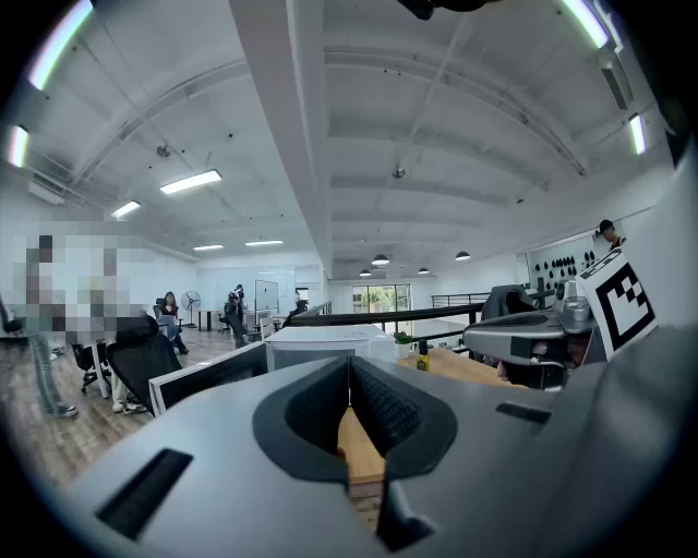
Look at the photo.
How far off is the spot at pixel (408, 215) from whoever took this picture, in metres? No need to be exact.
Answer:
5.36 metres
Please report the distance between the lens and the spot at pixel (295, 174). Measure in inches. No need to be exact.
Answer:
52 inches
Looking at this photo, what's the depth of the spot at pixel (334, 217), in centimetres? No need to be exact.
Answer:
537 centimetres
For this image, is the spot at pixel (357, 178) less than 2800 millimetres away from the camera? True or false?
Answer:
false
